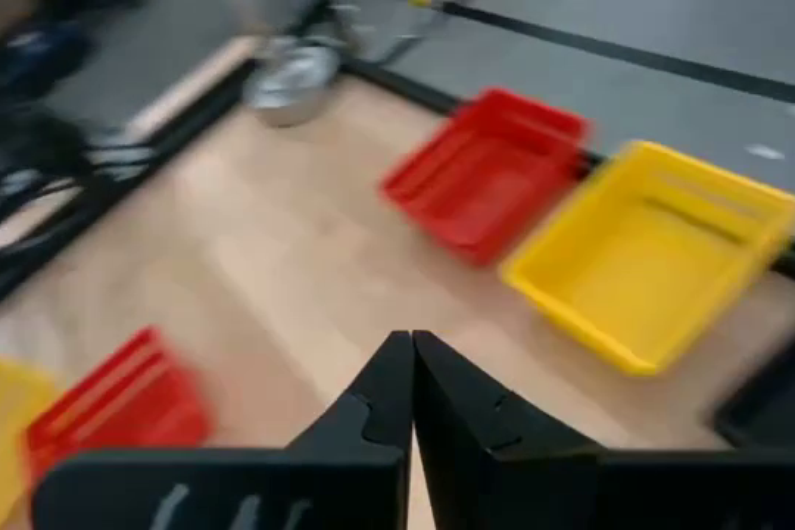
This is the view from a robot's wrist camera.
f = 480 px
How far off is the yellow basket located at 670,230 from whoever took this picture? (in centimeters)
Estimated at 36.2 cm.
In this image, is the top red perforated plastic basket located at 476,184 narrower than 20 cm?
yes
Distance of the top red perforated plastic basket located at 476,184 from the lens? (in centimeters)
45.8 cm from the camera.
